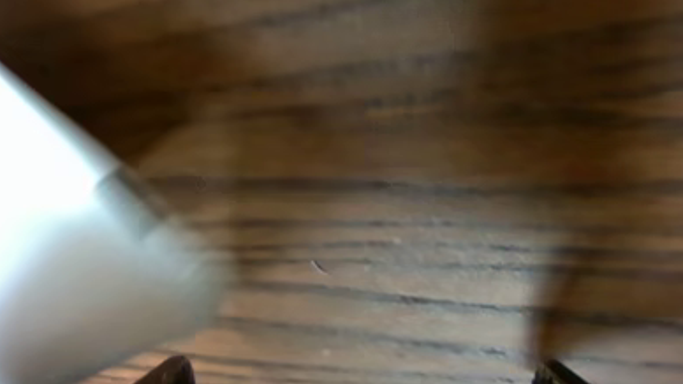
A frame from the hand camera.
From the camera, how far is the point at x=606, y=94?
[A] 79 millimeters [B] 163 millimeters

A

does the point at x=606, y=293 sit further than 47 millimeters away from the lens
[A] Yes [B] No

A

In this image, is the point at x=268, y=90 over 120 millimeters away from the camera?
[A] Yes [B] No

B

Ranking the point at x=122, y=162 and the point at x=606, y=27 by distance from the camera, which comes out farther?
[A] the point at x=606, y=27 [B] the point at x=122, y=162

B

